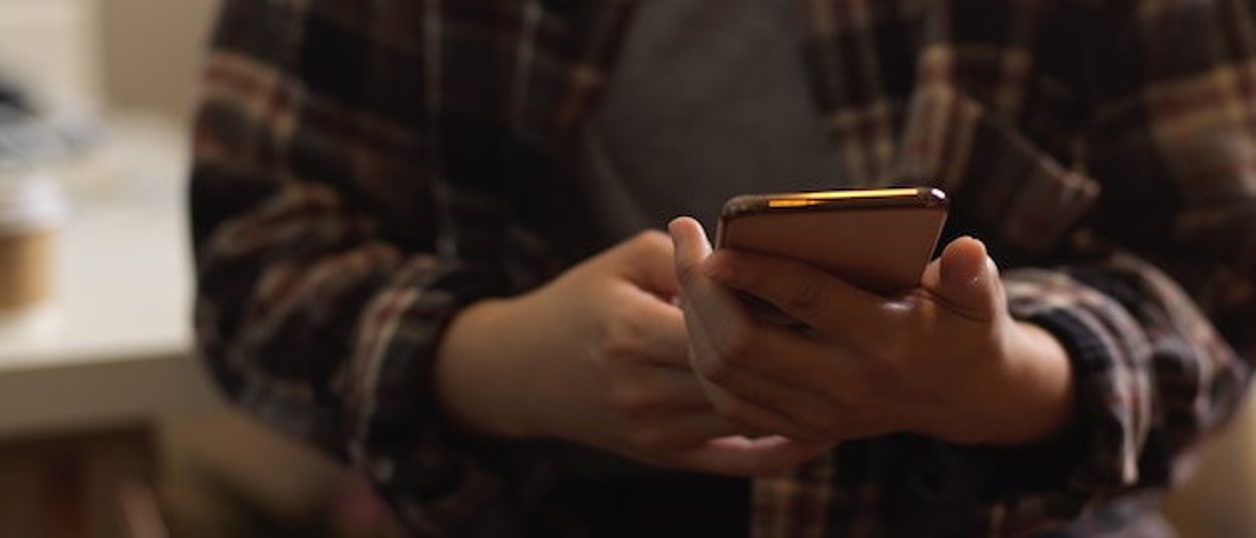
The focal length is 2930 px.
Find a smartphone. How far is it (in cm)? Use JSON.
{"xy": [843, 231], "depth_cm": 97.9}
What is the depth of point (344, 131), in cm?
138.9
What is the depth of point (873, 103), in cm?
134.8
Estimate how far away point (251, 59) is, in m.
1.40
